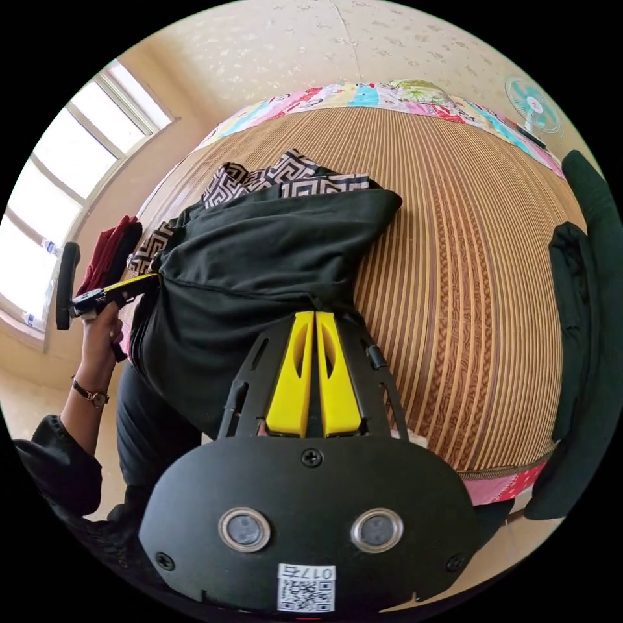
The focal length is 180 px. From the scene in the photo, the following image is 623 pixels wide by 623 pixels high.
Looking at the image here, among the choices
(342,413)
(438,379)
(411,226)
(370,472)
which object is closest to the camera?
(370,472)

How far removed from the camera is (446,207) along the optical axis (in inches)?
7.17

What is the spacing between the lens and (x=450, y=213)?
178 millimetres

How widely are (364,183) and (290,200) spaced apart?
98mm

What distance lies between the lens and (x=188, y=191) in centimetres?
40.0

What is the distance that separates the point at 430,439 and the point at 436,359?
76 millimetres

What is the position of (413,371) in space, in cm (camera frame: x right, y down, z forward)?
(9.5, 4.9, 14.8)

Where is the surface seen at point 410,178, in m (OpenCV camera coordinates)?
(0.158, -0.221, 0.210)

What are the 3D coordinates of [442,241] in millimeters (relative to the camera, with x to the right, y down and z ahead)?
(160, -94, 173)

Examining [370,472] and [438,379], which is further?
[438,379]

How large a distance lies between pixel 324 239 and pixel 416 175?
0.224m

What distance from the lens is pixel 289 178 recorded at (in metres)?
0.242

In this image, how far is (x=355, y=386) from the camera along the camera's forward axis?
0.073 meters

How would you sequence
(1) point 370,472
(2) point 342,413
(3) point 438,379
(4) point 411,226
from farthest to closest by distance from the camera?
(4) point 411,226, (3) point 438,379, (2) point 342,413, (1) point 370,472

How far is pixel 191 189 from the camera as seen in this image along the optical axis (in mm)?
397

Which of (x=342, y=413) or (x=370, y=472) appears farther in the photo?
(x=342, y=413)

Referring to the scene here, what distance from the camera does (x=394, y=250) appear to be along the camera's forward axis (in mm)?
187

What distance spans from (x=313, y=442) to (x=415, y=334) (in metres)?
0.150

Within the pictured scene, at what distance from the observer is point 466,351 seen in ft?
0.443

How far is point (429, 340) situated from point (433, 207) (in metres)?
0.186

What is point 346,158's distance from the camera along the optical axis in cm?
25.6

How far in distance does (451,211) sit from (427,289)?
138 millimetres
